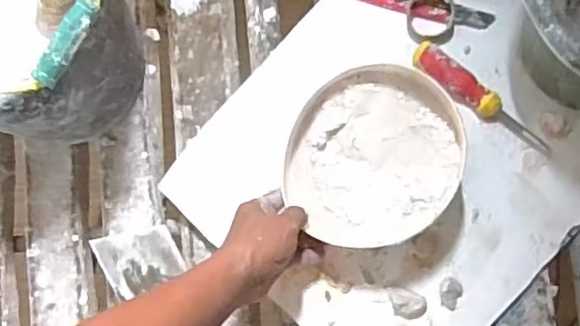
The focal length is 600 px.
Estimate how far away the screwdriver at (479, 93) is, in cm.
66.9
